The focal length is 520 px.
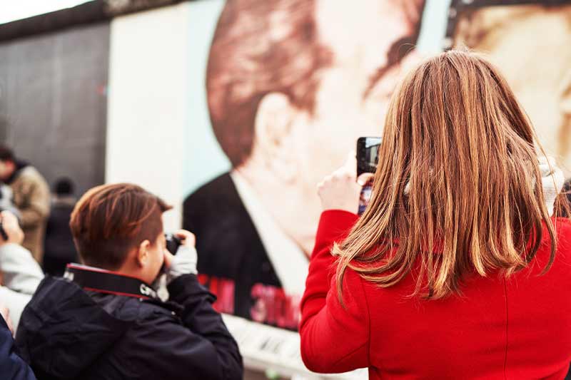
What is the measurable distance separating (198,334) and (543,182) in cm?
110

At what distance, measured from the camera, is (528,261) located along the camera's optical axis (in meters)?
0.99

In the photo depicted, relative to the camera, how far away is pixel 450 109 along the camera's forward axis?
1030 mm

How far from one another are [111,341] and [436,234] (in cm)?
97

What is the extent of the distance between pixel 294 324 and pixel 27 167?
3026 millimetres

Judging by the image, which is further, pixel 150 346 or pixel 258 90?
pixel 258 90

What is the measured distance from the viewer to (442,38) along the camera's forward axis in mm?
2832

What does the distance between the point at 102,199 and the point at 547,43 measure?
6.96 feet

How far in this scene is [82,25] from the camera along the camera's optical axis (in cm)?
468

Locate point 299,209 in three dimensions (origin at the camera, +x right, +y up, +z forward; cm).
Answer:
(9, -13, 334)

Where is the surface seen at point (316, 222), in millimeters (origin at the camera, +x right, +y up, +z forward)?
(195, -202, 3277)

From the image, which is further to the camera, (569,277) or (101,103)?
(101,103)

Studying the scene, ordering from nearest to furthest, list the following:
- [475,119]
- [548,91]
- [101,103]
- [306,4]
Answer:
[475,119] < [548,91] < [306,4] < [101,103]

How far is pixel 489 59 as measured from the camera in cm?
111

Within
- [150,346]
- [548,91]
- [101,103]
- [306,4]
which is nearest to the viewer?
[150,346]

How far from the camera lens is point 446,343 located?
3.29ft

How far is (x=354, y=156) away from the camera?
50.5 inches

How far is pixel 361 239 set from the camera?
103 cm

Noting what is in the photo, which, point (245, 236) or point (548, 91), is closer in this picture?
point (548, 91)

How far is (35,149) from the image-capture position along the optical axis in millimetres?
5203

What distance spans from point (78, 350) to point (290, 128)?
219 centimetres

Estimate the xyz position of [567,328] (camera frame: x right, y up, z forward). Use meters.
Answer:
(0.56, -0.28, 1.04)

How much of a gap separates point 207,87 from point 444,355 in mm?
3158
